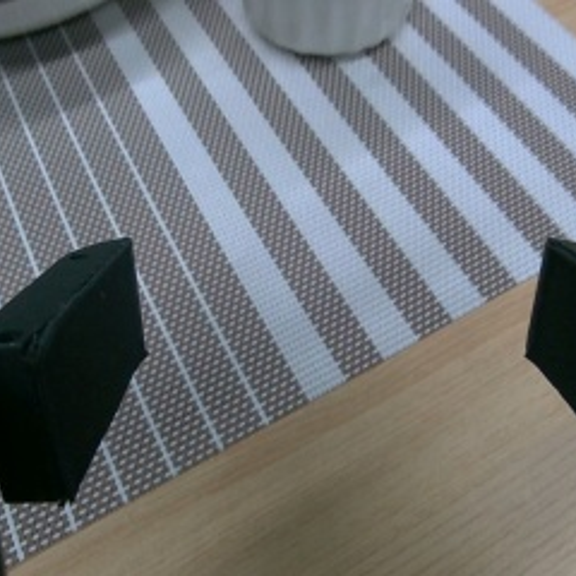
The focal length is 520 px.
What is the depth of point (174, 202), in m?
0.160
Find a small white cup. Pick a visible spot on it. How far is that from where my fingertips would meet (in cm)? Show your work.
Where the fingertips would meet: at (328, 265), depth ≈ 10.8 cm
Small white cup: at (313, 27), depth ≈ 17.6 cm
Ahead = object depth - fingertip depth = 17.6 - 10.8 = 6.8 cm
Right of the fingertips ≈ -0.2 cm
Down from the fingertips ≈ -8.4 cm
Distance = √(ahead² + right² + down²) = √(6.8² + (-0.2)² + (-8.4)²) = 10.8 cm
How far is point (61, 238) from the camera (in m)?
0.155
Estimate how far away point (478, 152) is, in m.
0.167
